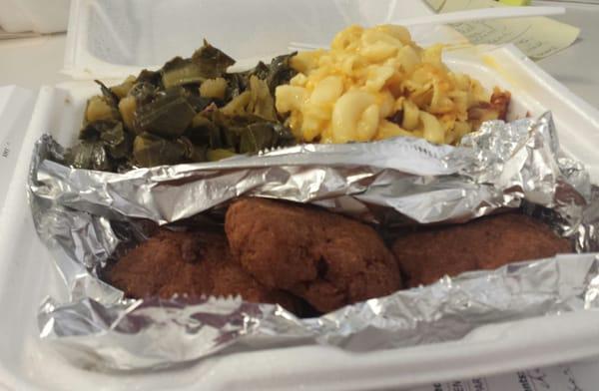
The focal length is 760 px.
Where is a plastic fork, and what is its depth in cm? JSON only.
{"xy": [460, 19], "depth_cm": 39.4}
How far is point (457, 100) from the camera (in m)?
0.323
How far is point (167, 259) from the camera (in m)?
0.262
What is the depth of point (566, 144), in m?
0.314
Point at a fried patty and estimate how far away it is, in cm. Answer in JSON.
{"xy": [189, 269], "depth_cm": 25.9}
